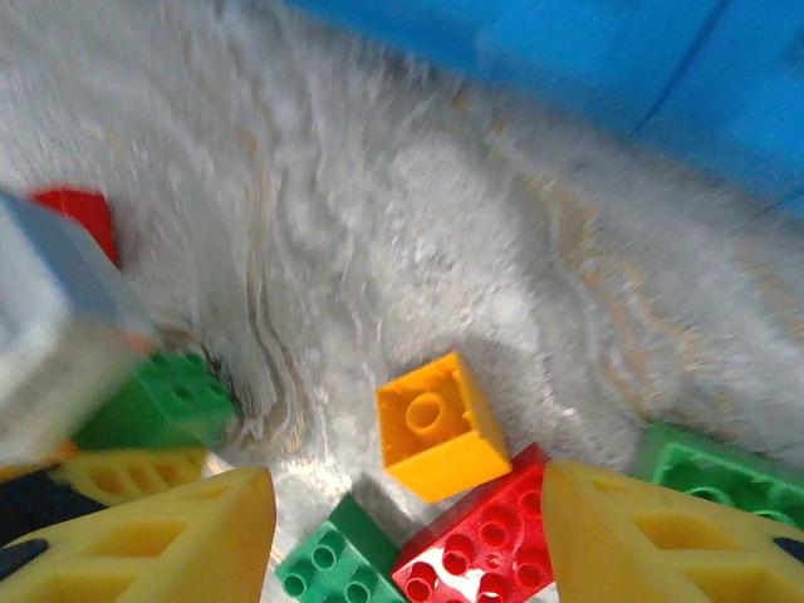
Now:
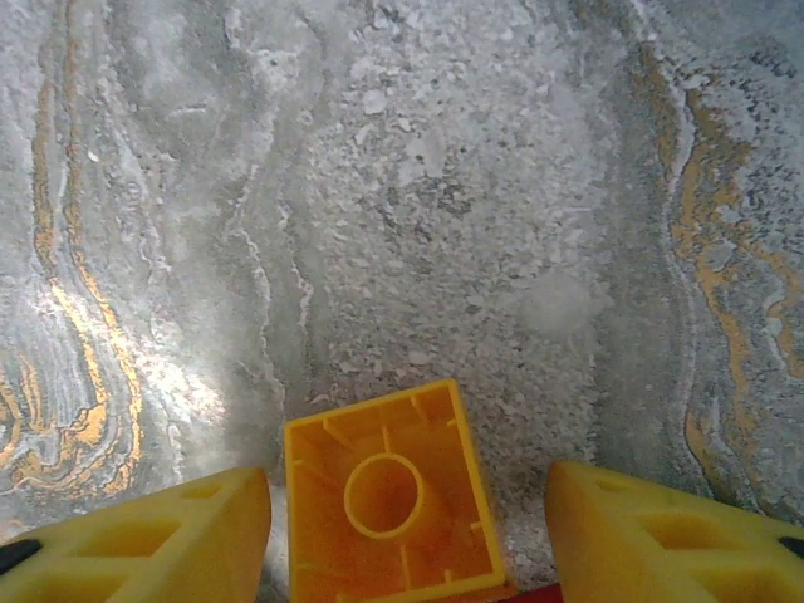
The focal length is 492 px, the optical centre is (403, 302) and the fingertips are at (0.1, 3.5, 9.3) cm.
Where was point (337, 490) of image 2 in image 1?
[403, 415]
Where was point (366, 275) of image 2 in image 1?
[407, 308]
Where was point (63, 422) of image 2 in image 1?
[265, 412]
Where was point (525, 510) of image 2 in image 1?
[518, 432]
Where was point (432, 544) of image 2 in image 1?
[449, 428]
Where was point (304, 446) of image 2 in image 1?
[386, 399]
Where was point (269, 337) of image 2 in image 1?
[363, 349]
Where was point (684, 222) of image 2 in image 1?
[565, 253]
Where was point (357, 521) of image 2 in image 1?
[412, 427]
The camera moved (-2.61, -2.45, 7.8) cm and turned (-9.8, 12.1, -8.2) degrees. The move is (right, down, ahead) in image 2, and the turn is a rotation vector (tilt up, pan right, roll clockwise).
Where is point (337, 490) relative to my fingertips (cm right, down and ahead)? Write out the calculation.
Match in image 1: (403, 415)
Lens distortion: small
Without the rotation = (403, 415) rotated by (9.8, -12.1, 8.2) degrees = (289, 322)
Parallax in y = 322 − 490 = -168 px
Pixels from centre = 322 − 302 = 20 px
Depth = (focal length × move down − pixels from centre × move ahead) ÷ parallax = (492 × (-2.45) − 20 × 7.8) ÷ (-168) = (-1205.4 − 156) ÷ (-168) = -1361.4 ÷ (-168) = 8.1 cm
Right of the camera = (x − centre x) × depth ÷ focal length = (337 − 403) × 8.1 ÷ 492 = -1.1 cm
Down from the camera = (y − centre y) × depth ÷ focal length = (490 − 302) × 8.1 ÷ 492 = 3.1 cm
From the fingertips = (right, down, depth) − fingertips = (-1.1, 3.1, 8.1) − (0.1, 3.5, 9.3) = (-1.2, -0.4, -1.2) cm
If I closed now, would that point be between the fingertips? yes
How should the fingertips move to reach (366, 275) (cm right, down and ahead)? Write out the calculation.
Match in image 1: (407, 308)
Lens distortion: small
Without the rotation = (407, 308) rotated by (9.8, -12.1, 8.2) degrees = (306, 215)
Parallax in x = 306 − 366 = -60 px
Pixels from centre = 306 − 403 = -97 px
Depth = (focal length × move right − pixels from centre × move ahead) ÷ parallax = (492 × (-2.61) − (-97) × 7.8) ÷ (-60) = (-1284.12 − (-756.6)) ÷ (-60) = -527.52 ÷ (-60) = 8.8 cm
Right of the camera = (x − centre x) × depth ÷ focal length = (366 − 403) × 8.8 ÷ 492 = -0.7 cm
Down from the camera = (y − centre y) × depth ÷ focal length = (275 − 302) × 8.8 ÷ 492 = -0.5 cm
From the fingertips = (right, down, depth) − fingertips = (-0.7, -0.5, 8.8) − (0.1, 3.5, 9.3) = (-0.8, -4.0, -0.5) cm
If I closed now, would that point be between the fingertips? no
